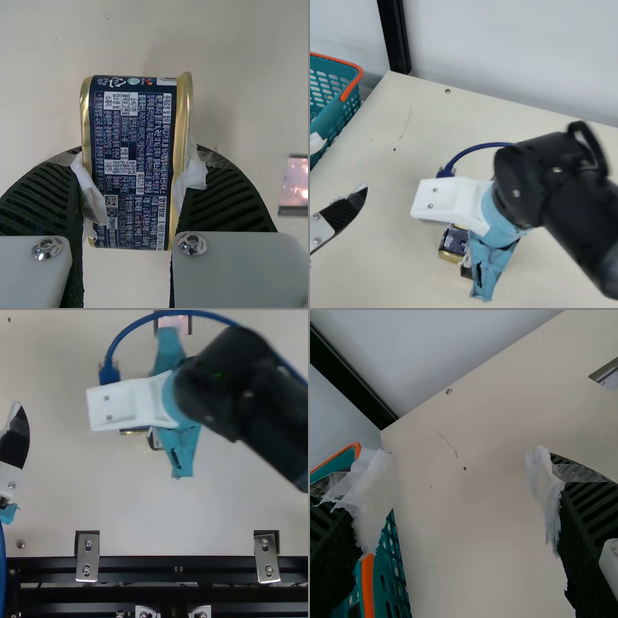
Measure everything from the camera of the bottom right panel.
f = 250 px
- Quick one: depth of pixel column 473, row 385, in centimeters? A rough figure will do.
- 49cm.
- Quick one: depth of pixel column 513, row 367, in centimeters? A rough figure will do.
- 47cm.
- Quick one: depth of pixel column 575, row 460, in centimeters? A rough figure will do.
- 31cm.
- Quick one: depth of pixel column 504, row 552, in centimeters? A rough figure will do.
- 28cm.
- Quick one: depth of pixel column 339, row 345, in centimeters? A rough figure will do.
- 47cm.
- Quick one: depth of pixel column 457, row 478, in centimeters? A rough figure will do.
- 37cm.
